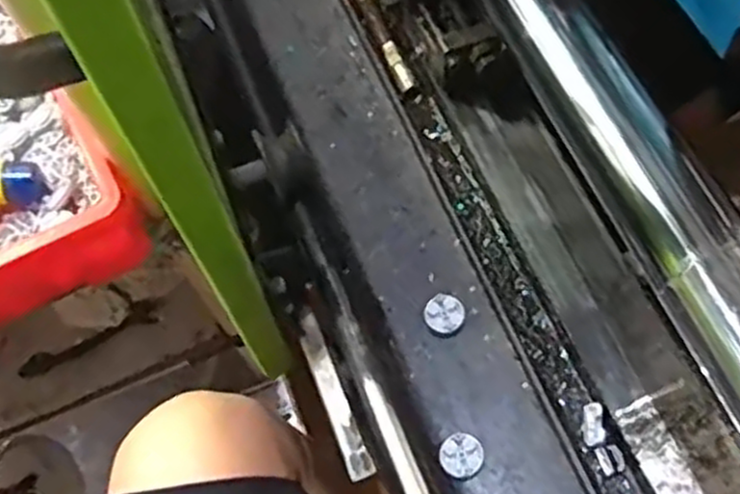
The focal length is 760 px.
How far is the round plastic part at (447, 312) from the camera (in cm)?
56.8
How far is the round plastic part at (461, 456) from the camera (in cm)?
51.9
